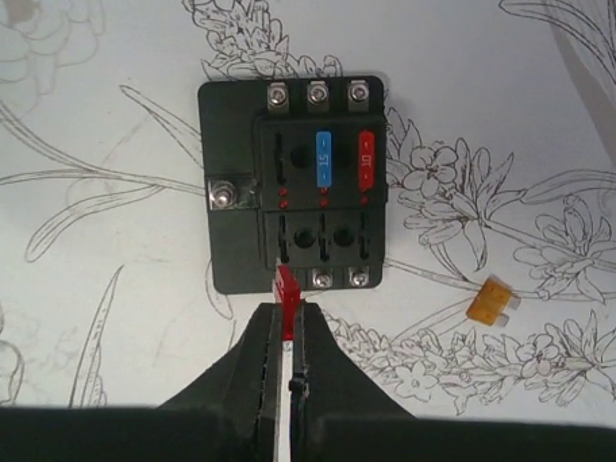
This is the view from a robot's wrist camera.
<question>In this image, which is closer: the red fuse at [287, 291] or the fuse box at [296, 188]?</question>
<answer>red fuse</answer>
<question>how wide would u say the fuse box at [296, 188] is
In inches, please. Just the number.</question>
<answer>2.8</answer>
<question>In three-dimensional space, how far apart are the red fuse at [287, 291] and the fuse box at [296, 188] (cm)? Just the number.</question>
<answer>6.4</answer>
